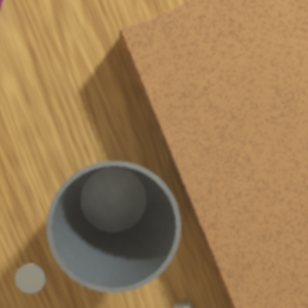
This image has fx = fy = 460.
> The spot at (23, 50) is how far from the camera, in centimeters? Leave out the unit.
32.8
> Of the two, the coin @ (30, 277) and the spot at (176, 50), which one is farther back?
coin @ (30, 277)
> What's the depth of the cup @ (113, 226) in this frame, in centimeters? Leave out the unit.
34.6
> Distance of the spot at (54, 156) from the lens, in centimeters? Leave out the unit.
33.9
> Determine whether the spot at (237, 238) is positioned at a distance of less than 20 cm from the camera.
nope
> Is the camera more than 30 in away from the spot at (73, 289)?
nope
